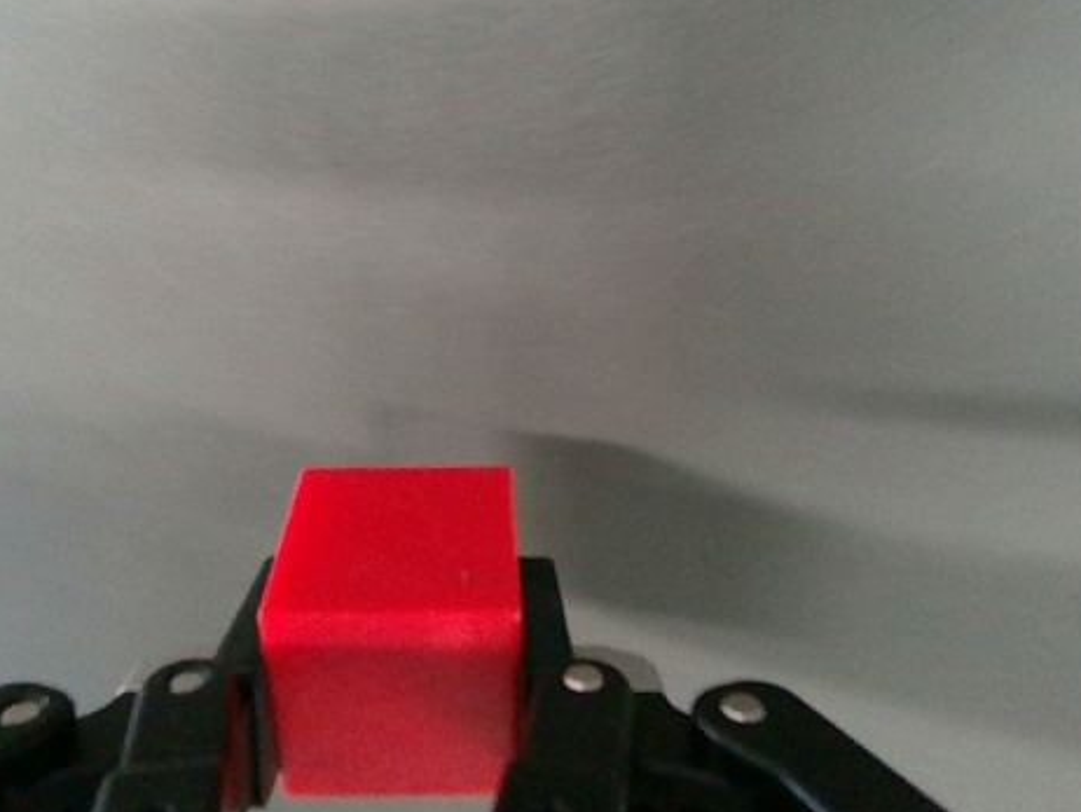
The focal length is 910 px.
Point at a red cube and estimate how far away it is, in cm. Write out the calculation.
Pixel: (391, 590)
Edges: (389, 469), (389, 794)
Size in the image = 794 - 469 = 325 px
True size ≈ 4.7 cm
Distance = focal length · true size / size in the image = 910 · 4.7 / 325 = 13.2 cm
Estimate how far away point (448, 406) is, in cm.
17.8
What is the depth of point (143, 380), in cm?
21.2
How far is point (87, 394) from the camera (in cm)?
22.3
